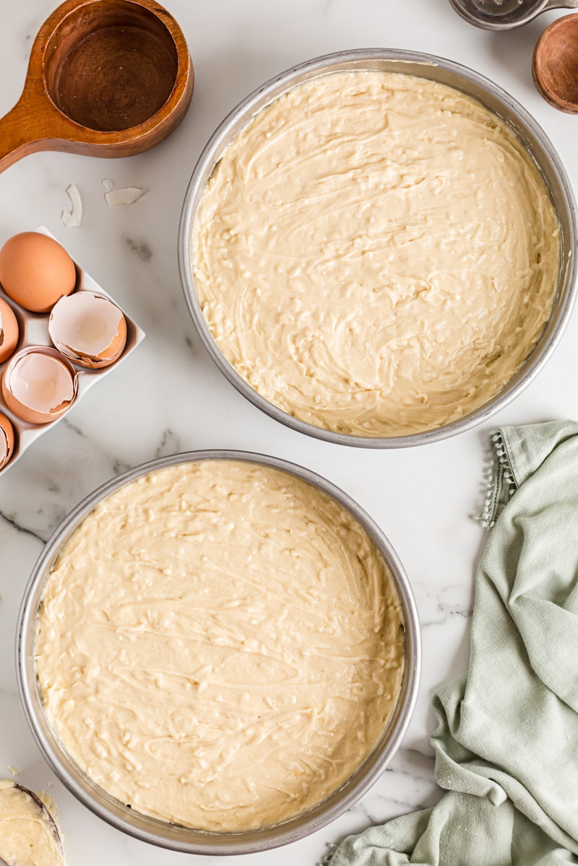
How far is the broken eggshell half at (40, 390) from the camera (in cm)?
108.1
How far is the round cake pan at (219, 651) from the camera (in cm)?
106.2
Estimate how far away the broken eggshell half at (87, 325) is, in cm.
108.2
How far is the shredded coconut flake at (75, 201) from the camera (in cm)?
111.9
